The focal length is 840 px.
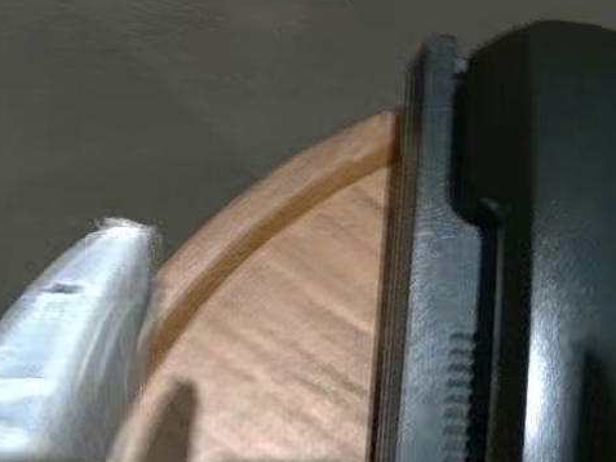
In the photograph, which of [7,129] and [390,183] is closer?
[390,183]

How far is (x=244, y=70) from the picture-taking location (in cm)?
42.2

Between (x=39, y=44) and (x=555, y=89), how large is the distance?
23.3cm

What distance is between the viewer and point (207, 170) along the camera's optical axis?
1.700 ft

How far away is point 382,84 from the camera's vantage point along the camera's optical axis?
473 mm

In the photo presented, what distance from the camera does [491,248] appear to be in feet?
0.704

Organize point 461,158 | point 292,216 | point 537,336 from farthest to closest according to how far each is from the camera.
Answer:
point 292,216, point 461,158, point 537,336

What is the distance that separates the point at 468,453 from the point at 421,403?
18 millimetres

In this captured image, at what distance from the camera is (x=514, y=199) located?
0.205 meters

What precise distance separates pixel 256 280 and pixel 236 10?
0.485ft

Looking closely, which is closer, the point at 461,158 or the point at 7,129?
the point at 461,158

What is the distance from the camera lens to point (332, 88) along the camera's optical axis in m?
0.461

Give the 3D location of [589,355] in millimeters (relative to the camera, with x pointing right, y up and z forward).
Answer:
(66, -29, 192)

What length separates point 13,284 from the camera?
61.2cm

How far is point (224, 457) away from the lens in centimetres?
25.7

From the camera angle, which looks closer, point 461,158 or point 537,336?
point 537,336

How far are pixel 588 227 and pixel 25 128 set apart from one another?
30.3 centimetres

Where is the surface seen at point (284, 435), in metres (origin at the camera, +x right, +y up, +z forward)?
(-0.007, -0.064, 0.260)

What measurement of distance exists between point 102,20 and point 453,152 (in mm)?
188

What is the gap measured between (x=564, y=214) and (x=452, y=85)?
5.6 centimetres

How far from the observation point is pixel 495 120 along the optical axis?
0.713 feet

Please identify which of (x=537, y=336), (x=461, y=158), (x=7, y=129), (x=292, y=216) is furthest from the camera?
(x=7, y=129)

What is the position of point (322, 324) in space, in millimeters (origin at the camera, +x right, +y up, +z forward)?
(5, -30, 274)
